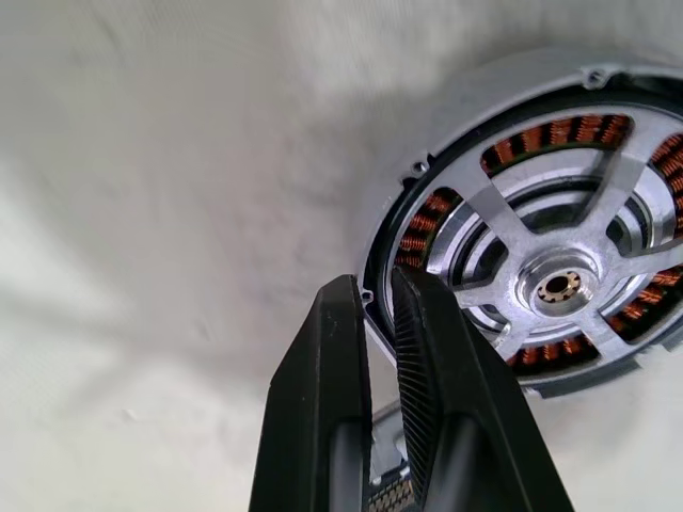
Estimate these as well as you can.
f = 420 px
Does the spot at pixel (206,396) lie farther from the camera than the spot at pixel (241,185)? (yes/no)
yes
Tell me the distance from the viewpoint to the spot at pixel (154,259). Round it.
5 inches
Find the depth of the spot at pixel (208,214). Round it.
5 inches
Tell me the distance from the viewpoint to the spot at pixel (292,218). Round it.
6 inches
